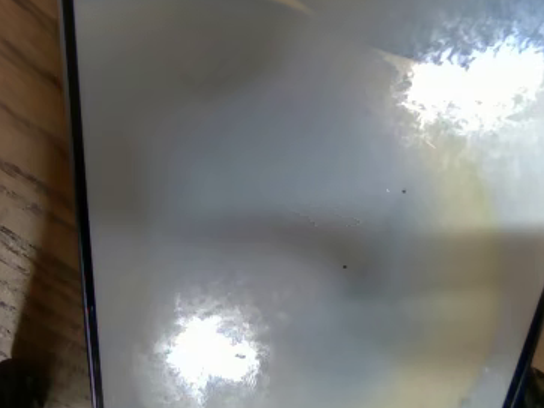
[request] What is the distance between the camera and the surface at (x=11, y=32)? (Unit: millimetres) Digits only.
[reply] 72
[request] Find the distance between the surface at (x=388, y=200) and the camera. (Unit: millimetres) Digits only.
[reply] 80
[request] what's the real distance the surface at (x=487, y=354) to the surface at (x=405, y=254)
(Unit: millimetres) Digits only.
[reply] 28
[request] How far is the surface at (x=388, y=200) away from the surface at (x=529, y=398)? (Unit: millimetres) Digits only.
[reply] 44
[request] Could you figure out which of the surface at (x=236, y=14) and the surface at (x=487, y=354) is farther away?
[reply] surface at (x=487, y=354)
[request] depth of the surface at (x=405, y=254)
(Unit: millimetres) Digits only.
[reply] 84
